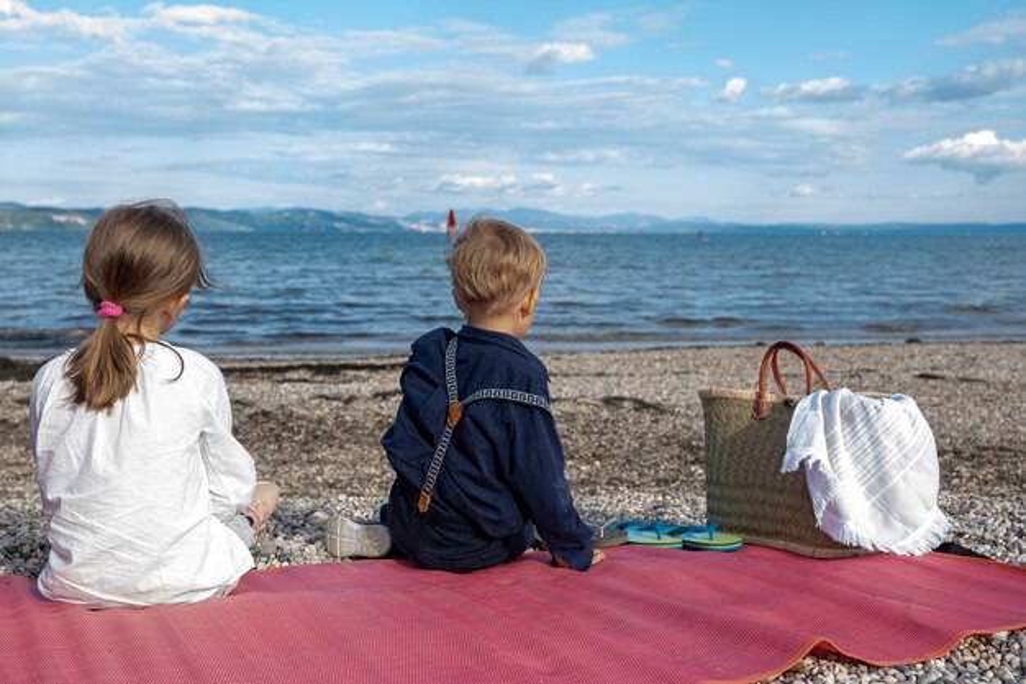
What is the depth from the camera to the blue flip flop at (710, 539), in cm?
502.9
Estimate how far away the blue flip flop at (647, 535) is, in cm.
517.4
